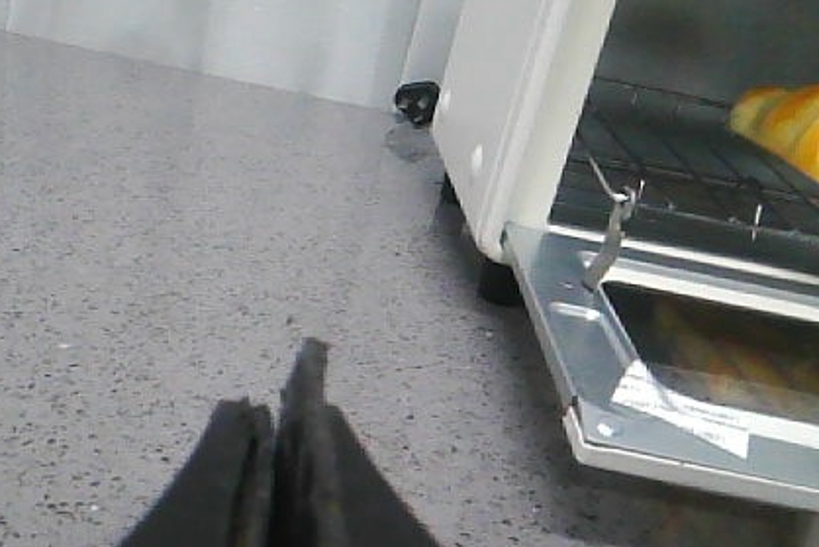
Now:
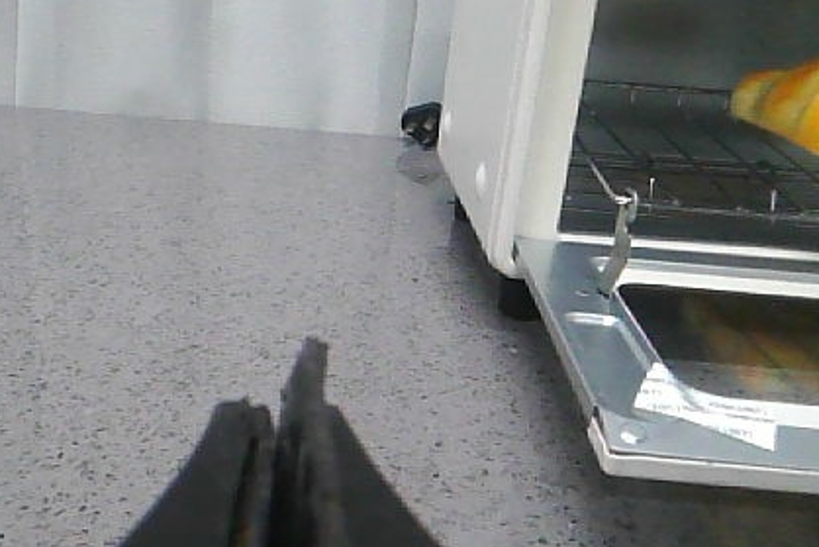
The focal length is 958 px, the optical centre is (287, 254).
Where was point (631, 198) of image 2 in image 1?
[628, 197]
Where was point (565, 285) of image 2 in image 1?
[551, 275]
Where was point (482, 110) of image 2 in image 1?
[487, 92]
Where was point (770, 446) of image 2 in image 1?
[742, 453]
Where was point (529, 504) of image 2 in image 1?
[496, 485]
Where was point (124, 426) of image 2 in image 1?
[98, 364]
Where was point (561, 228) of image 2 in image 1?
[550, 220]
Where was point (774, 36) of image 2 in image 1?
[777, 55]
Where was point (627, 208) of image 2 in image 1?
[623, 206]
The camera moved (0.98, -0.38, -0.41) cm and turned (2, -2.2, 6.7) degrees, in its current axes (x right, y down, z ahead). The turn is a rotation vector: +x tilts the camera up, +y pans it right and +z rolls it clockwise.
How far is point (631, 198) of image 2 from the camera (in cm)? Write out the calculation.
Match in image 1: (628, 197)
Lens distortion: small
Without the rotation = (628, 197) rotated by (-2, 2.2, -6.7) degrees = (662, 188)
Shift in x = 662 - 631 = 31 px
Pixels from centre = 662 - 287 = 375 px
Depth = (focal length × move right - pixels from centre × move ahead) / shift = (958 × 0.98 - 375 × (-0.41)) / 31 = (938.84 - (-153.75)) / 31 = 1092.59 / 31 = 35.2 cm
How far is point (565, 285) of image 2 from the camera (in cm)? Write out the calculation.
Match in image 1: (551, 275)
Lens distortion: small
Without the rotation = (551, 275) rotated by (-2, 2.2, -6.7) degrees = (594, 275)
Shift in x = 594 - 565 = 29 px
Pixels from centre = 594 - 287 = 307 px
Depth = (focal length × move right - pixels from centre × move ahead) / shift = (958 × 0.98 - 307 × (-0.41)) / 29 = (938.84 - (-125.87)) / 29 = 1064.71 / 29 = 36.7 cm
